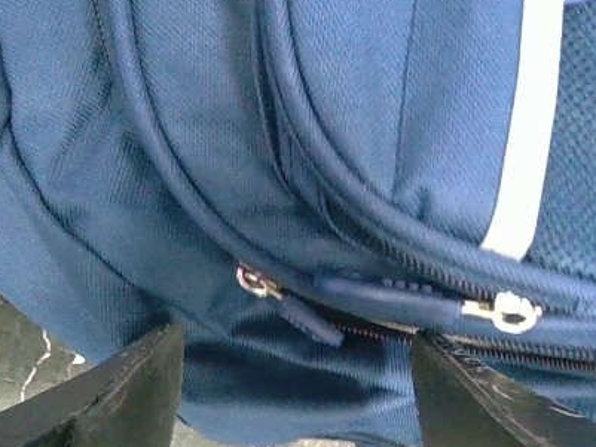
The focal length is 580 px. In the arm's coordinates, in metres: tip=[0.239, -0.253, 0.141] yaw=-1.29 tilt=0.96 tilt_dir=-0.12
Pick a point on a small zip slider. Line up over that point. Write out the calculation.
Small zip slider: at (292, 308)
Going straight down, the gripper lands at: (289, 341)
Error right in the image ≈ -0.005 m
Error up in the image ≈ 0.010 m
Image right, in the arm's axes = (cos(yaw), sin(yaw)) = (cos(-1.29), sin(-1.29)) = (0.277, -0.961)
Image up, in the arm's axes = (-sin(yaw), cos(yaw)) = (0.961, 0.277)
Move = error right × image right + error up × image up = -0.005 × (0.277, -0.961) + 0.010 × (0.961, 0.277) = (0.008, 0.008) m
New position = tip + move = (0.239, -0.253) + (0.008, 0.008) = (0.247, -0.245) m
Distance to move = √(0.008² + 0.008²) = 0.011 m
Lined up to begin with (within 0.02 m)? 0.011 < 0.02, so yes
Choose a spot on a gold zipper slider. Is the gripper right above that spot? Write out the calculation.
Gold zipper slider: at (513, 314)
Going straight down, the gripper lands at: (289, 341)
Error right in the image ≈ 0.031 m
Error up in the image ≈ 0.011 m
Image right, in the arm's axes = (cos(yaw), sin(yaw)) = (cos(-1.29), sin(-1.29)) = (0.277, -0.961)
Image up, in the arm's axes = (-sin(yaw), cos(yaw)) = (0.961, 0.277)
Move = error right × image right + error up × image up = 0.031 × (0.277, -0.961) + 0.011 × (0.961, 0.277) = (0.019, -0.027) m
New position = tip + move = (0.239, -0.253) + (0.019, -0.027) = (0.258, -0.280) m
Distance to move = √(0.019² + (-0.027)²) = 0.033 m
Lined up (within 0.02 m)? 0.033 ≥ 0.02, so no
